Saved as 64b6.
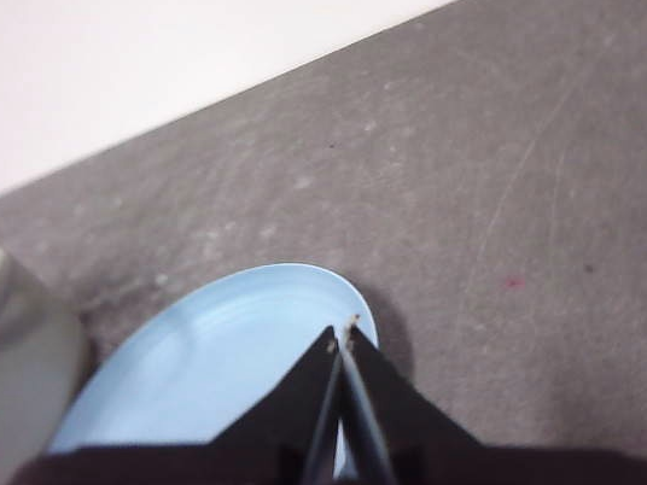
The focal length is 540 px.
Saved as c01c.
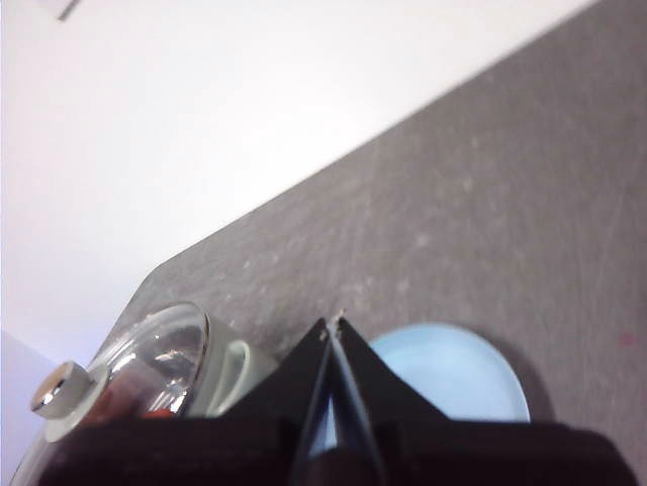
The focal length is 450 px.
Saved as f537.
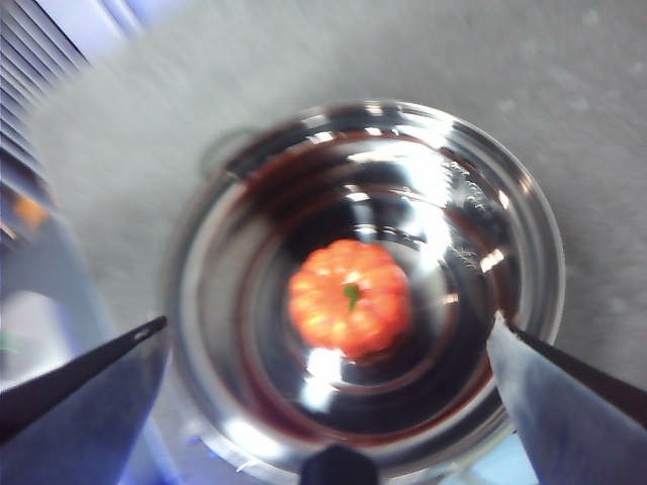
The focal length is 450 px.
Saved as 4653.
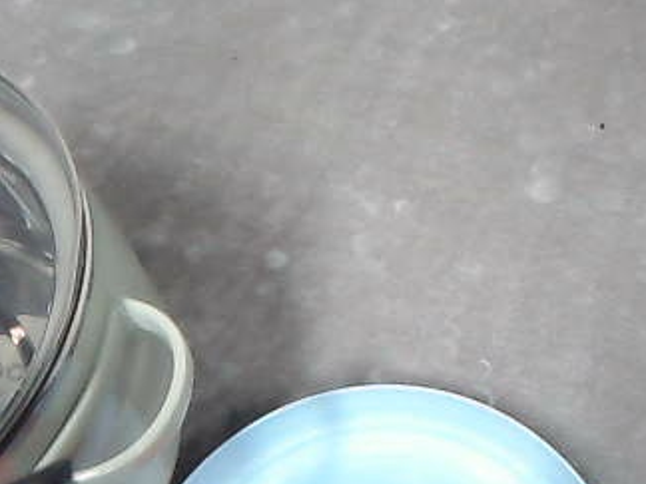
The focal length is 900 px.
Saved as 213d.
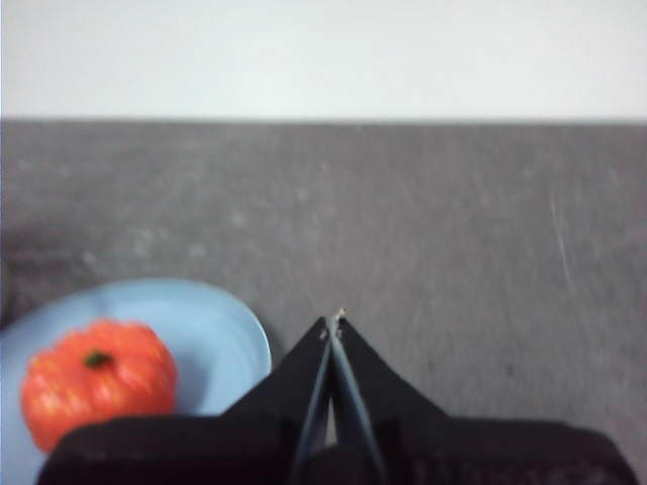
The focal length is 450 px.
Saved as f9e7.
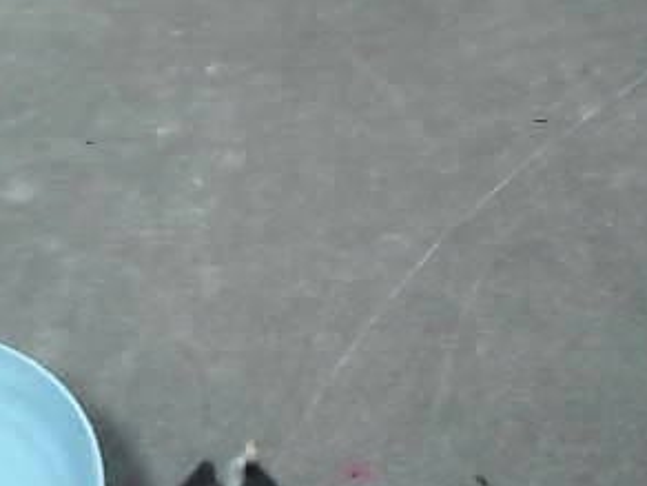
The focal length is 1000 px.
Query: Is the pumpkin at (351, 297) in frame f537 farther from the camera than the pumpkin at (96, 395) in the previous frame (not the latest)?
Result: yes
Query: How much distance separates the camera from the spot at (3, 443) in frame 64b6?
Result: 28.8 centimetres
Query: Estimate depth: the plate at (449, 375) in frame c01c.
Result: 36.9 centimetres
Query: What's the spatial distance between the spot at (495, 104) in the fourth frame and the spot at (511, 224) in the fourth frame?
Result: 8.4 centimetres
